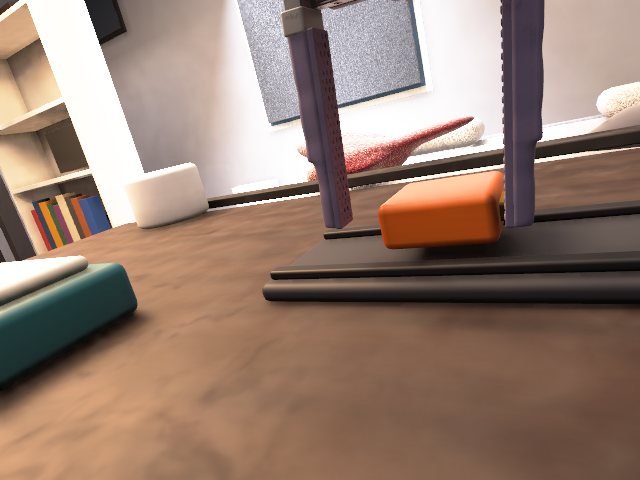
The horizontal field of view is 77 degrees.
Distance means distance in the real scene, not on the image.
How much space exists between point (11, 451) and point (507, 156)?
238mm

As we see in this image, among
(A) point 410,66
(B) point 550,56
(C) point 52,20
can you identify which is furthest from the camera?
(A) point 410,66

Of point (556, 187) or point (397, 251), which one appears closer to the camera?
point (397, 251)

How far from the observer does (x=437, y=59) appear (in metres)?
2.138

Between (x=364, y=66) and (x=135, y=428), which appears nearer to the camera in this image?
(x=135, y=428)

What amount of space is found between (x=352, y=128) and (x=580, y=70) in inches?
46.54

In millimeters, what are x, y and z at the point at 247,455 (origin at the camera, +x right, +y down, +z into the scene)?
(-24, 70, 132)

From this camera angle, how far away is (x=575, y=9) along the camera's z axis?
5.954 feet

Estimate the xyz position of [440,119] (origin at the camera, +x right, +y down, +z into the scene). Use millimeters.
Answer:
(665, -665, 2233)

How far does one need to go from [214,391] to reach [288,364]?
3.3 cm

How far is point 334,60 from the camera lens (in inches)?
91.93

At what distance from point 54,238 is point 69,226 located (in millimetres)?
200

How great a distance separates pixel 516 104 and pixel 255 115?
2775 mm

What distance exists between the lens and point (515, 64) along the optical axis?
0.518ft

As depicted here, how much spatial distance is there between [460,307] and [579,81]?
2199 mm

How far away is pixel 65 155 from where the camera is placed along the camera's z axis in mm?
1987

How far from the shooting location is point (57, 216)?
218.7cm

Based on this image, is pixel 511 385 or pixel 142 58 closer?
pixel 511 385

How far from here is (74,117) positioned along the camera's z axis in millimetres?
1790

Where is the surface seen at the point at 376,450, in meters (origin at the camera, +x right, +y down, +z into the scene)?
(0.017, 0.063, 0.121)

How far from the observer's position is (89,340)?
26.1 cm

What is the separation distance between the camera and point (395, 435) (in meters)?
0.125

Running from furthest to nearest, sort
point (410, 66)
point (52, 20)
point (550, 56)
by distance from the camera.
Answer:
point (410, 66), point (550, 56), point (52, 20)
